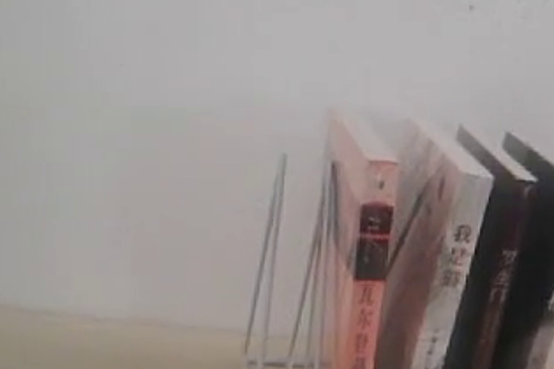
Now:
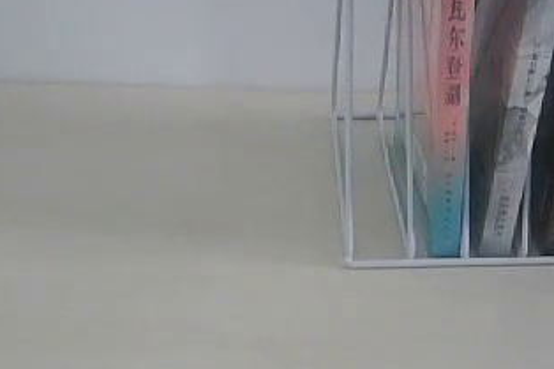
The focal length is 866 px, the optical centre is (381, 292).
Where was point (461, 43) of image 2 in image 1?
[368, 323]
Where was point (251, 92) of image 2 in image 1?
[168, 330]
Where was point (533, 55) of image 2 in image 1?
[432, 339]
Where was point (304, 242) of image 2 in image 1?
out of view
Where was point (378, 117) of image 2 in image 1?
[288, 365]
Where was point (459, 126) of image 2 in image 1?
out of view
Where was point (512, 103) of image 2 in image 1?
out of view
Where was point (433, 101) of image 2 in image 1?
out of view
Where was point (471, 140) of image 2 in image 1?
out of view
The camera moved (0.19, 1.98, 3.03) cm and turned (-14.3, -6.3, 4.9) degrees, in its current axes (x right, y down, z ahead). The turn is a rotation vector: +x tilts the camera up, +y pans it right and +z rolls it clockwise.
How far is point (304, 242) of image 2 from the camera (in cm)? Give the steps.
Match in image 1: out of view, so can't triangulate
Estimated depth ≈ 49.4 cm
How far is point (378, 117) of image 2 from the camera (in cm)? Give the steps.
Match in image 1: (288, 365)
Lens distortion: small
Without the rotation = (288, 365) rotated by (14.3, 6.3, -4.9) degrees = (381, 151)
Shift in y = 151 - 117 = 34 px
Pixels from centre = 151 - 292 = -141 px
Depth = (focal length * move down - pixels from centre * move ahead) / shift = (866 * 1.98 - (-141) * 3.03) / 34 = (1714.68 - (-427.23)) / 34 = 2141.91 / 34 = 63.0 cm
